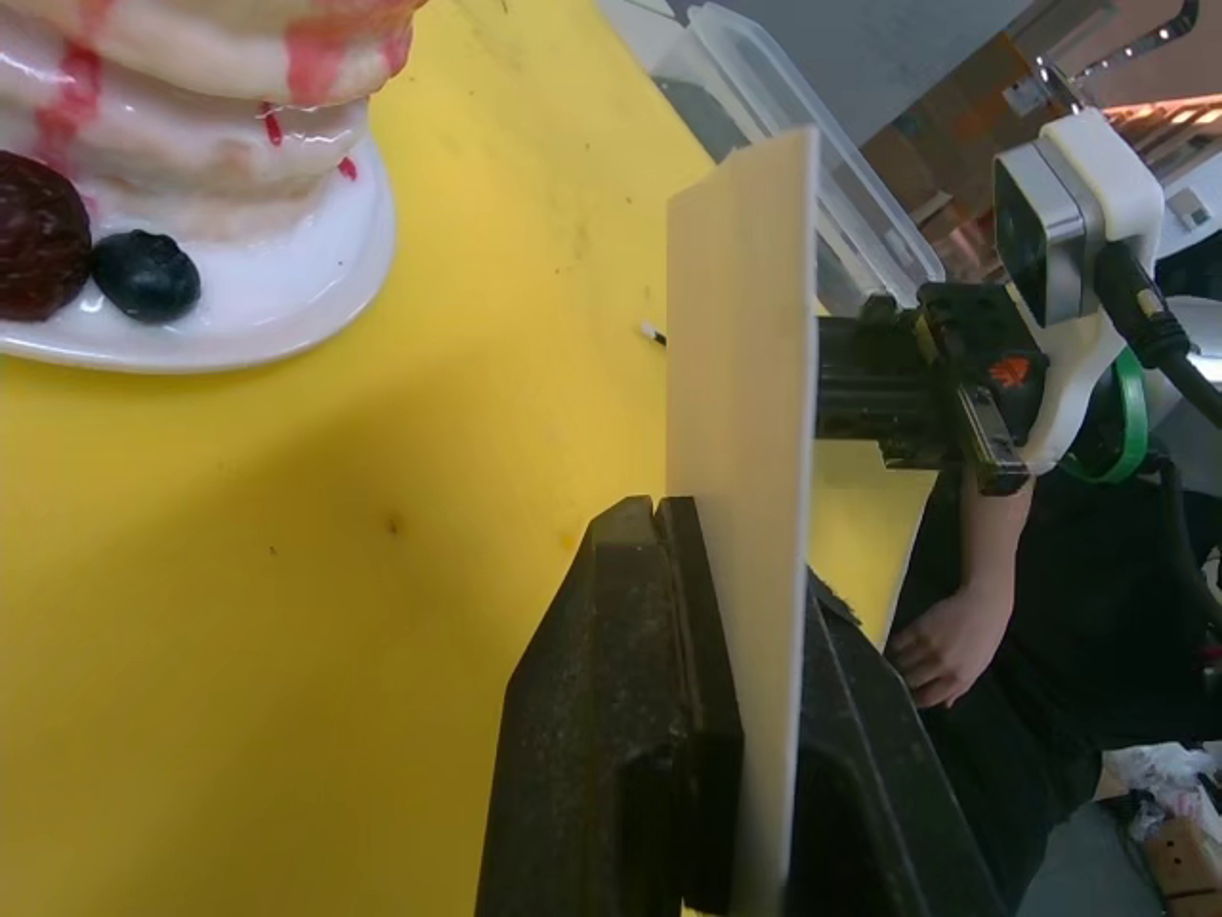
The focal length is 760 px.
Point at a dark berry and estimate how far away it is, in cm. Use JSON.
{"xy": [146, 276], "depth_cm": 10.6}
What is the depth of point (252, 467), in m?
0.122
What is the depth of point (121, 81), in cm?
9.8
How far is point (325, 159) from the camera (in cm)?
12.9
